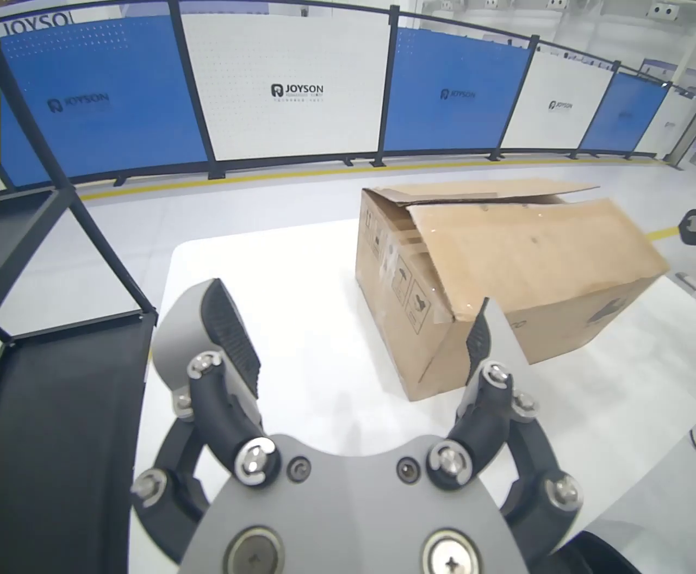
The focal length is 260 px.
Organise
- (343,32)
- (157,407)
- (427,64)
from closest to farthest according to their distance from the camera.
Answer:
(157,407) → (343,32) → (427,64)

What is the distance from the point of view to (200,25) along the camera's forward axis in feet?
4.932

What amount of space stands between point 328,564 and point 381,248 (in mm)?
290

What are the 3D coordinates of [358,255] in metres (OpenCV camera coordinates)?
(0.004, -0.049, 0.418)

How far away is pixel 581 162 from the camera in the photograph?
3.113 m

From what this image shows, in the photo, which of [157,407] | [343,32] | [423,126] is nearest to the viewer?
[157,407]

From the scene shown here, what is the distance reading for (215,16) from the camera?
1.494 m

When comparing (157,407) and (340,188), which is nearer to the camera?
(157,407)

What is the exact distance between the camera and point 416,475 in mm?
56

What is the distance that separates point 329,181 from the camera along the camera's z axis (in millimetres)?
2195

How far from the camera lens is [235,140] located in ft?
6.626

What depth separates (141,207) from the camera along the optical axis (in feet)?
5.689

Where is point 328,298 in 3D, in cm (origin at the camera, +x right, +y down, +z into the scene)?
(-4.4, 1.9, 43.3)

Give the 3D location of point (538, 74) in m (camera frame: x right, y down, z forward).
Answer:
(1.736, -2.027, 2.299)

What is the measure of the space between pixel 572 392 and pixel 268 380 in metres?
0.404

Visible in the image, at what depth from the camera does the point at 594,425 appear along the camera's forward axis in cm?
30.5

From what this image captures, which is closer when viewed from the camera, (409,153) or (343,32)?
(343,32)

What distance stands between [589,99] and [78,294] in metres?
4.645

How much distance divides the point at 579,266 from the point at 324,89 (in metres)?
2.344

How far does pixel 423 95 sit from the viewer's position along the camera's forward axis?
2.247 meters

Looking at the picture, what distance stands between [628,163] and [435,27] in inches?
142.51

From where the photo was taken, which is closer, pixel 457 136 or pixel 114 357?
pixel 114 357

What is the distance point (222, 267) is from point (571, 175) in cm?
372.5
